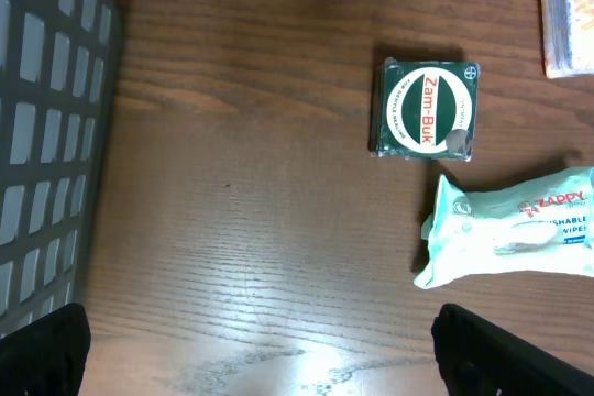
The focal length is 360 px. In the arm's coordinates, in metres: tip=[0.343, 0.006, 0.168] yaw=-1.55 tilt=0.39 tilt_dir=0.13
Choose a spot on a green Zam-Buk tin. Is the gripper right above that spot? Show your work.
Green Zam-Buk tin: pixel (425, 98)
Spot straight below the gripper: (266, 226)
Gap right in the picture ≈ 0.103 m
Gap up in the picture ≈ 0.090 m
Picture right, in the arm's axes = (cos(yaw), sin(yaw)) = (cos(-1.55), sin(-1.55)) = (0.021, -1.000)
Picture up, in the arm's axes = (-sin(yaw), cos(yaw)) = (1.000, 0.021)
Move = gap right × picture right + gap up × picture up = 0.103 × (0.021, -1.000) + 0.090 × (1.000, 0.021) = (0.092, -0.101) m
Target = tip + move = (0.343, 0.006) + (0.092, -0.101) = (0.435, -0.095) m
Distance to move = √(0.092² + (-0.101)²) = 0.137 m
Lined up (within 0.02 m)? 0.137 ≥ 0.02, so no
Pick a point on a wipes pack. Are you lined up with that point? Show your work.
Wipes pack: pixel (525, 227)
Spot straight below the gripper: (266, 226)
Gap right in the picture ≈ 0.165 m
Gap up in the picture ≈ 0.009 m
Picture right, in the arm's axes = (cos(yaw), sin(yaw)) = (cos(-1.55), sin(-1.55)) = (0.021, -1.000)
Picture up, in the arm's axes = (-sin(yaw), cos(yaw)) = (1.000, 0.021)
Move = gap right × picture right + gap up × picture up = 0.165 × (0.021, -1.000) + 0.009 × (1.000, 0.021) = (0.012, -0.165) m
Target = tip + move = (0.343, 0.006) + (0.012, -0.165) = (0.355, -0.159) m
Distance to move = √(0.012² + (-0.165)²) = 0.165 m
Lined up (within 0.02 m)? 0.165 ≥ 0.02, so no
